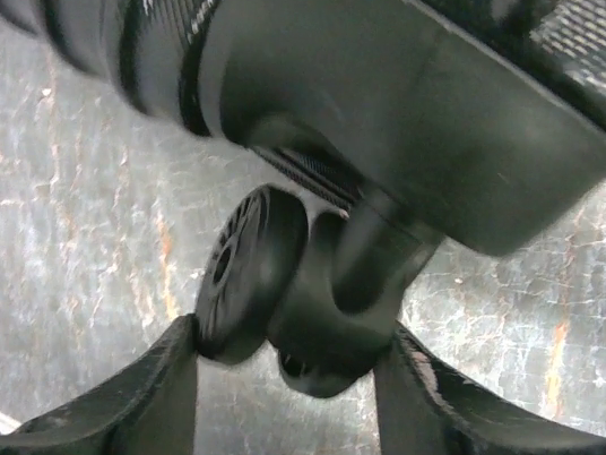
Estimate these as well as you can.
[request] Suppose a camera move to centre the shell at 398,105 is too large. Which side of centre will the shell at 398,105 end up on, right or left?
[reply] Left
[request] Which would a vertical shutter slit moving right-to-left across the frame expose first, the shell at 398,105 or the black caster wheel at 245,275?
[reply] The shell
